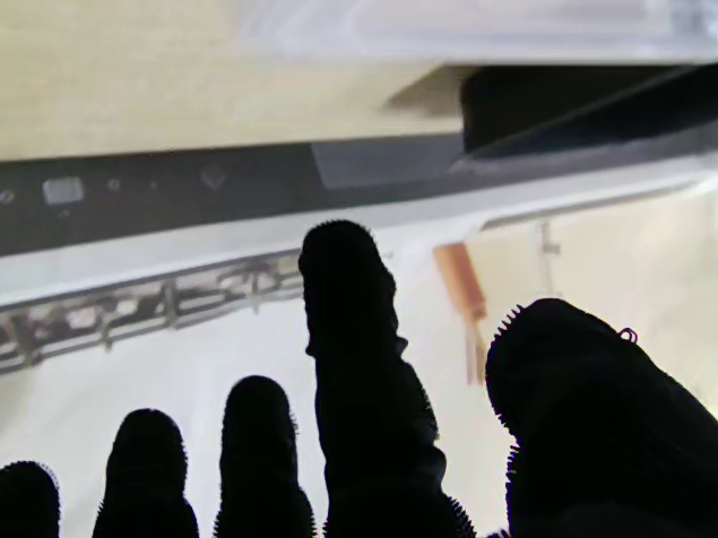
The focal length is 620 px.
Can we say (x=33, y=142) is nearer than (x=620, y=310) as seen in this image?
Yes

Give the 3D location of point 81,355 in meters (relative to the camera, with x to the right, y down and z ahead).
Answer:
(-0.191, 0.059, 0.406)

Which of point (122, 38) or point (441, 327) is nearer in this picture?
point (122, 38)

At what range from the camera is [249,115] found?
1.410 ft

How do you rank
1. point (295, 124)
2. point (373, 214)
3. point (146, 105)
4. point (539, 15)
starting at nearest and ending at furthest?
point (539, 15) → point (146, 105) → point (295, 124) → point (373, 214)

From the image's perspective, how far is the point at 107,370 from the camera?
41.7cm

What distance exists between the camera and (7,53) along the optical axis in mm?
250

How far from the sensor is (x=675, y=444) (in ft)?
0.233

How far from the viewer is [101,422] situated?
40.4 centimetres

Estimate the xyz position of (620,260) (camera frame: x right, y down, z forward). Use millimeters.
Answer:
(328, -11, 830)

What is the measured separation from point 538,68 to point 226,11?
236 millimetres

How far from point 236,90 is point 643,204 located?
66.7cm

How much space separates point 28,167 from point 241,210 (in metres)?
0.174

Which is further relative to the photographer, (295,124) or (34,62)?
(295,124)

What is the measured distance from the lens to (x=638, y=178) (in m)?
0.843

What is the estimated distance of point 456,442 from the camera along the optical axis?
0.644m

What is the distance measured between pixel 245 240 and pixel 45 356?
191mm

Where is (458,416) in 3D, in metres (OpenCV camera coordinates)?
(0.100, 0.152, 0.654)

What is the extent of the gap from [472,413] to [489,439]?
0.033 metres

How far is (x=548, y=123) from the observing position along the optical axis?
1.334 feet

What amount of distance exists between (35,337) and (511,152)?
37.4 centimetres

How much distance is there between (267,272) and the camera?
53.5 cm

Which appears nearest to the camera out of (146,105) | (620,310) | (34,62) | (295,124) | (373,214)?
(34,62)
